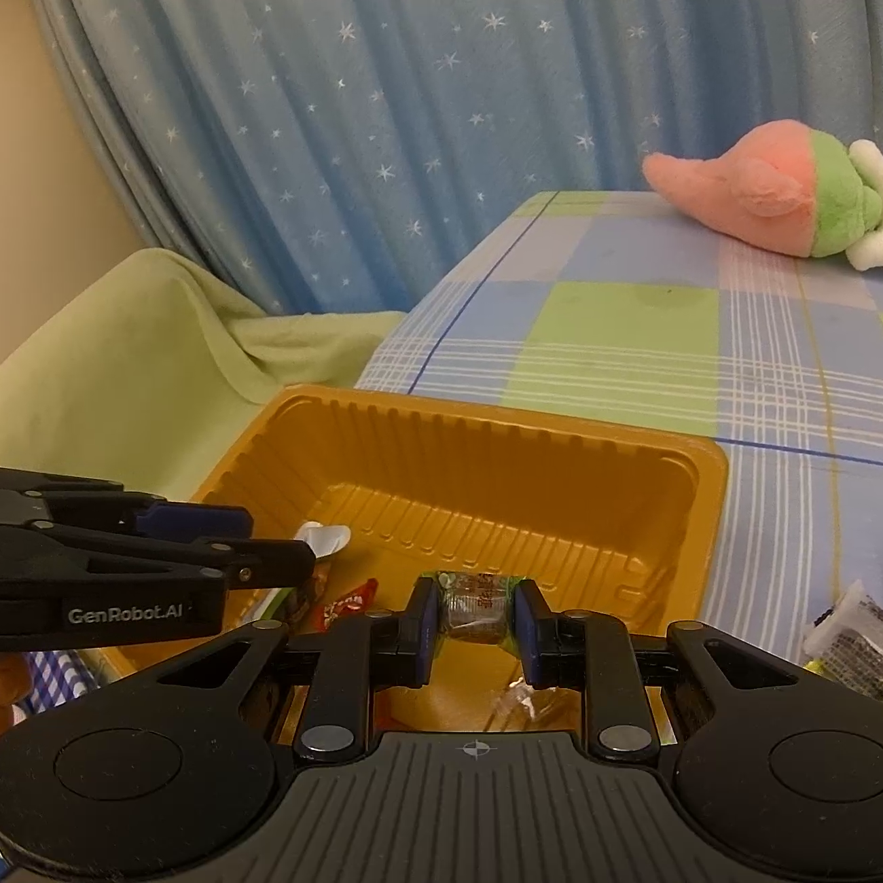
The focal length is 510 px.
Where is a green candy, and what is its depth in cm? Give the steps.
Location: (474, 603)
Opposite edges: (466, 641), (473, 573)
Size in the image = sqrt((473 - 466)**2 + (641 - 573)**2) = 68 px
Real size ~ 2.0 cm
Distance from the camera = focal length * real size / size in the image = 510 * 2.0 / 68 = 15.0 cm
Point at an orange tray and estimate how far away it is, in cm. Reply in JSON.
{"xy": [708, 517], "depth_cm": 17.9}
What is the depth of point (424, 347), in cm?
41.9
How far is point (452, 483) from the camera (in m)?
0.283
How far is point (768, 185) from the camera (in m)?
0.319
